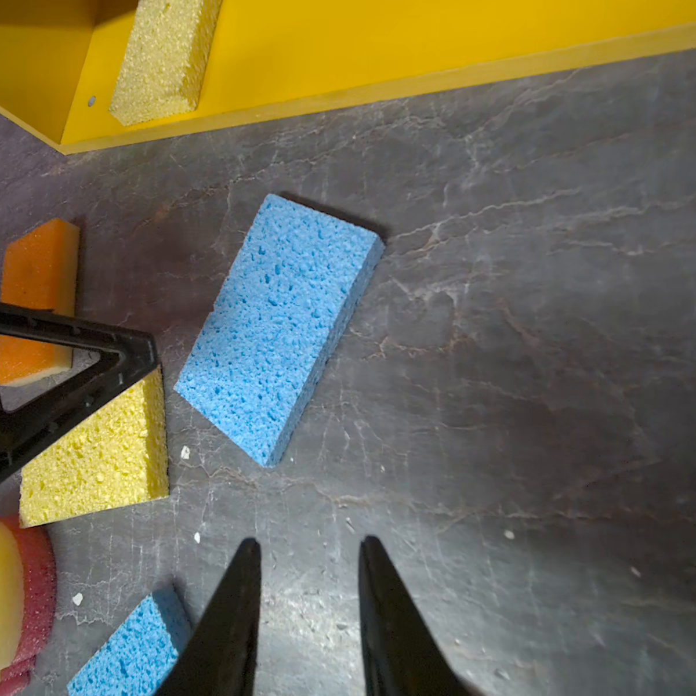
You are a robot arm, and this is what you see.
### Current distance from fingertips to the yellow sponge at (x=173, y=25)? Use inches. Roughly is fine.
13 in

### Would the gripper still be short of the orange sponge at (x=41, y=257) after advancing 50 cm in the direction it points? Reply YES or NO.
NO

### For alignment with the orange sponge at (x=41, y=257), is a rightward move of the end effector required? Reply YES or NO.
NO

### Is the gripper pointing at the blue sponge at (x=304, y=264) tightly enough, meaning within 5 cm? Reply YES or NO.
YES

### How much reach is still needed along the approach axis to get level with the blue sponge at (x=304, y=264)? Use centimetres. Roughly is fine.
14 cm

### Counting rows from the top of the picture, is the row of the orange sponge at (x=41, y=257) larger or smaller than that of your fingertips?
smaller

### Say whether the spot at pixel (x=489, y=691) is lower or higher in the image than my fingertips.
lower

